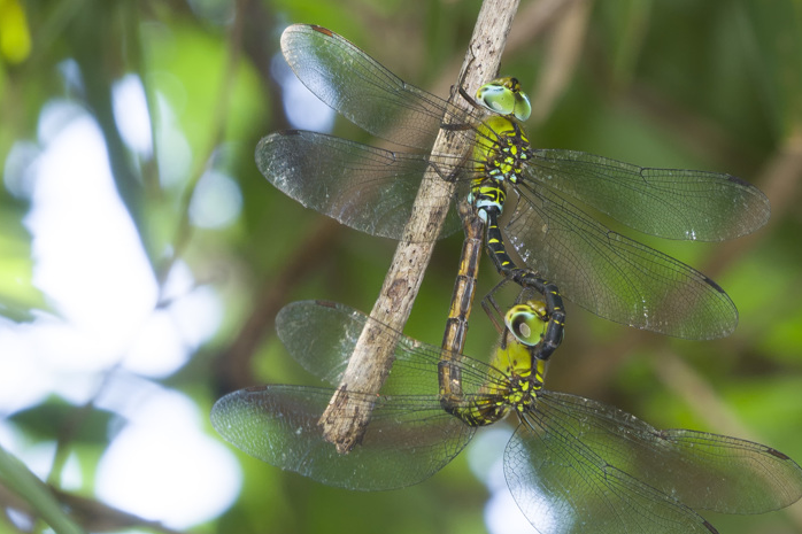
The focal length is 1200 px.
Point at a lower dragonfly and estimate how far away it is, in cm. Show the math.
Location: (546, 451)
Endpoints: (226, 395), (795, 498)
Size in pixels = √((795 - 226)² + (498 - 395)²) = 578 px
Actual size ≈ 9.5 cm
Distance from the camera = focal length × actual size / size in pixels = 1200 × 9.5 / 578 = 19.7 cm
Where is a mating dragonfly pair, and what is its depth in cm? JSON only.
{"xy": [564, 261], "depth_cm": 20.8}
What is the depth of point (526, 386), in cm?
20.3
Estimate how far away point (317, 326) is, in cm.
19.9
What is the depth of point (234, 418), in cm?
18.7
